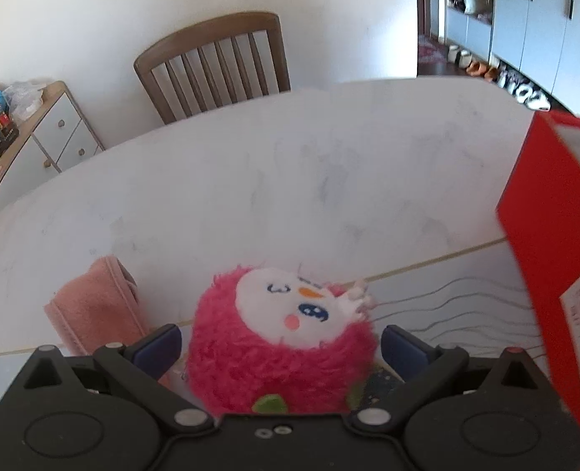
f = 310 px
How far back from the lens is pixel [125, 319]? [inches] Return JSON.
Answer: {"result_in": 6.8}
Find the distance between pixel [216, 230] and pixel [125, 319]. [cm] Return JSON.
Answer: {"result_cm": 11.5}
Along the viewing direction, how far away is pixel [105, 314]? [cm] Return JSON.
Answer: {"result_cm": 16.3}
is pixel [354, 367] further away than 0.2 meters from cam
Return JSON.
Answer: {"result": false}
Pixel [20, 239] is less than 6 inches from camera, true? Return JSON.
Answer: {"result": false}
